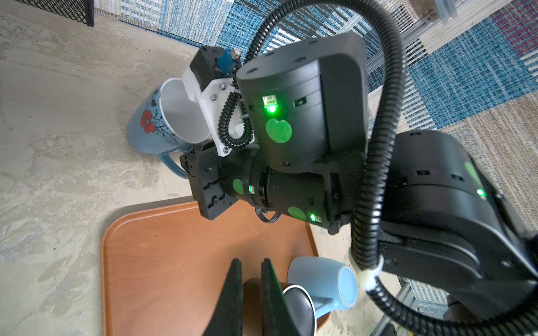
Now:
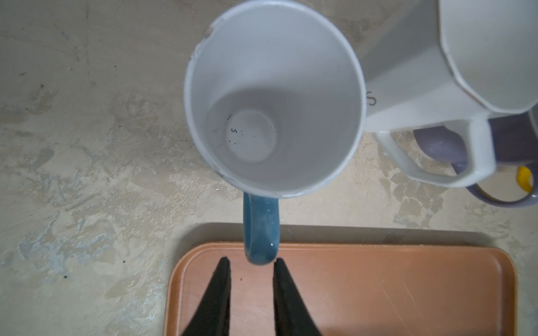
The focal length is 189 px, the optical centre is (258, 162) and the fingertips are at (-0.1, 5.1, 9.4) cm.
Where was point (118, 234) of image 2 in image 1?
[47, 230]
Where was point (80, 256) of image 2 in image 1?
[8, 255]
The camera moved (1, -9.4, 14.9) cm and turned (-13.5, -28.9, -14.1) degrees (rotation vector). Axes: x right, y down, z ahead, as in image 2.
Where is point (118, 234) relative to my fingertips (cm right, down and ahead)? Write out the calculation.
Match in image 1: (47, 230)
Lens distortion: small
Corrected for the turn = (47, 230) rotated by (13.5, 28.9, 14.1) degrees = (192, 143)
Shift in y = 143 - 234 = -91 px
Pixels from centre = 143 - 162 = -19 px
Depth = (focal length * move down - pixels from centre * move ahead) / shift = (189 * (-9.4) - (-19) * 14.9) / (-91) = (-1776.6 - (-283.1)) / (-91) = -1493.5 / (-91) = 16.4 cm
Right of the camera: about -12.1 cm
Down from the camera: about 6.0 cm
From the fingertips = (right, down, depth) - fingertips = (-12.1, 6.0, 16.4) - (-0.1, 5.1, 9.4) = (-12.0, 0.9, 7.0) cm
If I closed now, would that point be between the fingertips? no
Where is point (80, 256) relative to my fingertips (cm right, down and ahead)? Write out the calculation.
Match in image 1: (8, 255)
Lens distortion: small
Corrected for the turn = (8, 255) rotated by (13.5, 28.9, 14.1) degrees = (174, 153)
Shift in y = 153 - 256 = -103 px
Pixels from centre = 153 - 162 = -9 px
Depth = (focal length * move down - pixels from centre * move ahead) / shift = (189 * (-9.4) - (-9) * 14.9) / (-103) = (-1776.6 - (-134.1)) / (-103) = -1642.5 / (-103) = 15.9 cm
Right of the camera: about -15.0 cm
Down from the camera: about 7.5 cm
From the fingertips = (right, down, depth) - fingertips = (-15.0, 7.5, 15.9) - (-0.1, 5.1, 9.4) = (-14.9, 2.4, 6.5) cm
If I closed now, would that point be between the fingertips? no
